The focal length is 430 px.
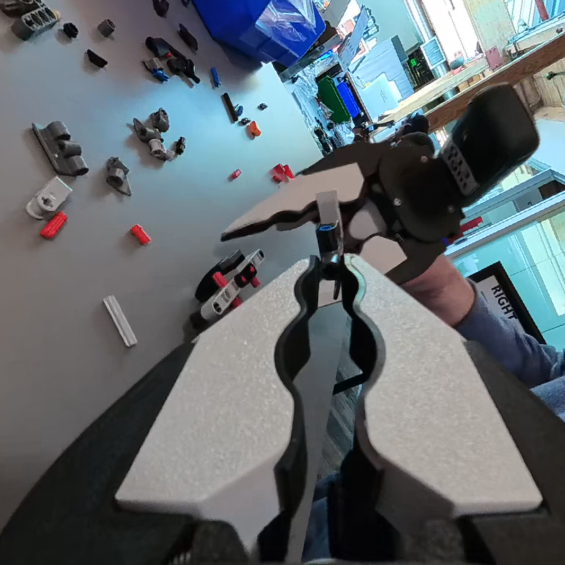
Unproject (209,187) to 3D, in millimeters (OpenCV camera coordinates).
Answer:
(-51, -69, 328)

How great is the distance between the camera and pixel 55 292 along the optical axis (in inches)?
6.99

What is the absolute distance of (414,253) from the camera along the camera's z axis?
0.28 m

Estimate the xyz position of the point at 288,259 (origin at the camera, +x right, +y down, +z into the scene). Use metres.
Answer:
(0.009, -0.020, 0.400)

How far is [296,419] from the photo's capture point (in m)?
0.08

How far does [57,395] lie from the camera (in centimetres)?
15.8

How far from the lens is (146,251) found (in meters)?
0.23

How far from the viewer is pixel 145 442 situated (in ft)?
0.24

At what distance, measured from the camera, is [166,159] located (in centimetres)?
28.9

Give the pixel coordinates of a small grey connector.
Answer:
[326,216]

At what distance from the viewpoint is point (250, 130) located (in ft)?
1.54
